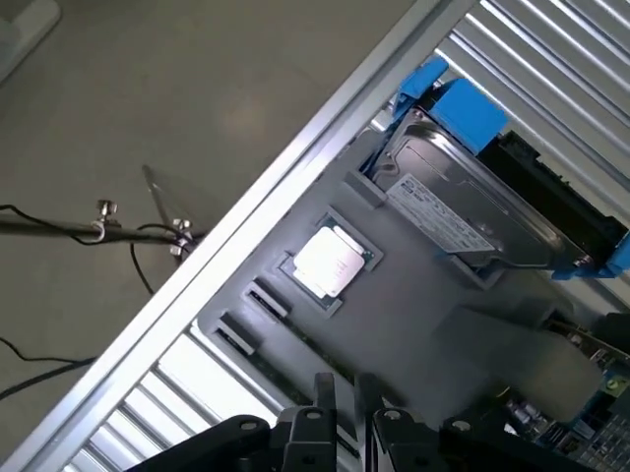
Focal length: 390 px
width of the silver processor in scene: 5 cm
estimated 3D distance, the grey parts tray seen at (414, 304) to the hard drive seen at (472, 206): 13 cm
